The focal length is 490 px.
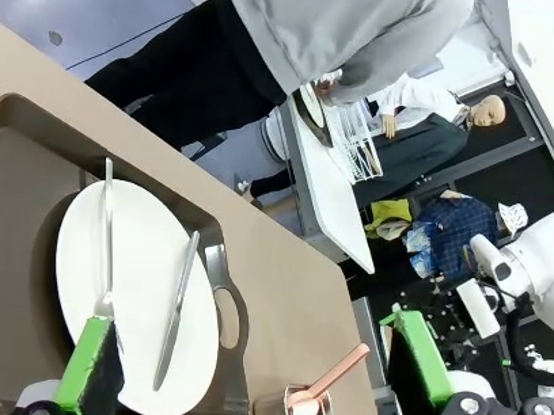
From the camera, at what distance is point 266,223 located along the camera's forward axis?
0.947 meters

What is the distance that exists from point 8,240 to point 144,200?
0.646ft

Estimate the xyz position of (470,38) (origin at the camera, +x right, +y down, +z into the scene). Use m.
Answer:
(2.069, -1.766, 4.743)

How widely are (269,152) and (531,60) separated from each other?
2.872 metres

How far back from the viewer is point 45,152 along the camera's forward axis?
0.450 meters

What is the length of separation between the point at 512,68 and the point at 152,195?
4.789m

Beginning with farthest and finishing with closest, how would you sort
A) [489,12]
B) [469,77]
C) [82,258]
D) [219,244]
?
[469,77]
[489,12]
[219,244]
[82,258]

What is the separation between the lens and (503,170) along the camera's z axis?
4.311 m

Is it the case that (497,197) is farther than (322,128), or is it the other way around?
(497,197)

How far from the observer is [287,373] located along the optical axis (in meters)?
0.795

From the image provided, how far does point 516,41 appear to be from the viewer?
404.8 centimetres

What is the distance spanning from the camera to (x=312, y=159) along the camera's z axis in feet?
5.023

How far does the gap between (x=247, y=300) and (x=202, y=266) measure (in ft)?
0.545

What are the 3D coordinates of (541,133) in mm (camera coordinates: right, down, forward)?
(2498, -674, 4161)

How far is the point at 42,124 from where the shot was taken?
0.431 metres

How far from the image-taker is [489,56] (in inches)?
181.20

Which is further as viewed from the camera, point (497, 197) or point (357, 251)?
point (497, 197)

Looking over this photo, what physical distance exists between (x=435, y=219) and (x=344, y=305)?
2.187 metres

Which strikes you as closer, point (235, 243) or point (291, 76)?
point (235, 243)

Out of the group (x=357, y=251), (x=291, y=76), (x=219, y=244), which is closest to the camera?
(x=219, y=244)

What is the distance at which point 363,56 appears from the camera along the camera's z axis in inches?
46.80

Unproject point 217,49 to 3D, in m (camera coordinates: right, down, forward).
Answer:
(-0.143, -0.388, 1.160)

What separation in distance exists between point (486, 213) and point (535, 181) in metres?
1.464
